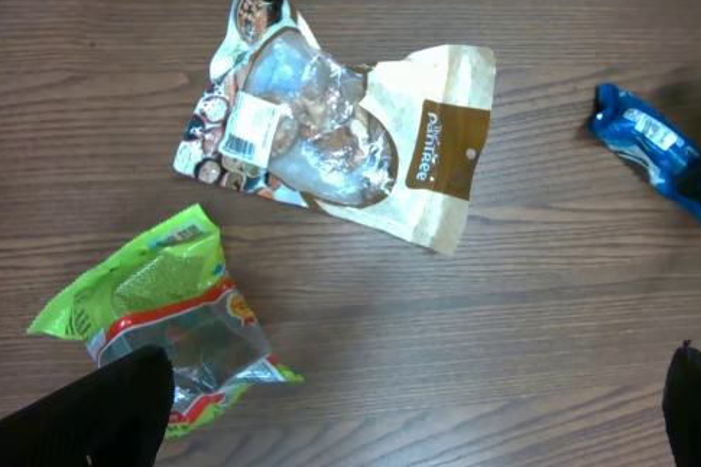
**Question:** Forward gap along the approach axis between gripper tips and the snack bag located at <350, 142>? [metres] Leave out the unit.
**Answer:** 0.271

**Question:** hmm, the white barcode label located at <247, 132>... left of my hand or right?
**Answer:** left

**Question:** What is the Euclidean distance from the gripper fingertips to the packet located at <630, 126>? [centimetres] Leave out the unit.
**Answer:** 36.2

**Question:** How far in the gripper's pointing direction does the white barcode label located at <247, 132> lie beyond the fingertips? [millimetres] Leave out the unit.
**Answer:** 260

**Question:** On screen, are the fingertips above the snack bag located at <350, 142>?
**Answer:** no

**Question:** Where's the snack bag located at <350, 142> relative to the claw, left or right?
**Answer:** left

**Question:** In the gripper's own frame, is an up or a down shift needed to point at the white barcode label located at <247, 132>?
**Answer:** down

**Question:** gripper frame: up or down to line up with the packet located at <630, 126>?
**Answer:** down

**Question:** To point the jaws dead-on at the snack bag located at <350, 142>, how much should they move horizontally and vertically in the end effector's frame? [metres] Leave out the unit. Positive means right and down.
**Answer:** -0.047, 0.040

